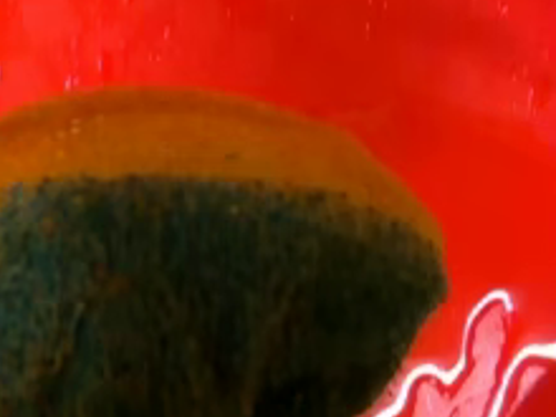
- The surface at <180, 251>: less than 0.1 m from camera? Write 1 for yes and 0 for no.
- 1
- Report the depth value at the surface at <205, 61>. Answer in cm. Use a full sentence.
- Looking through the camera, the surface at <205, 61> is about 21.1 cm away.
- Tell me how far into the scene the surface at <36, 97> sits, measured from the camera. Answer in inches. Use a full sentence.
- The surface at <36, 97> is at a depth of 7.5 in.
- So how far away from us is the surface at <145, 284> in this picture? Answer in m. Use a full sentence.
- From the viewpoint of this photo, the surface at <145, 284> is 0.071 m away.
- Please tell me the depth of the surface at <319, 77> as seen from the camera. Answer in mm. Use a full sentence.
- The range from the camera to the surface at <319, 77> is 227 mm.
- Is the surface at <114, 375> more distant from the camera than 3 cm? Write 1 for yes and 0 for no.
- 1
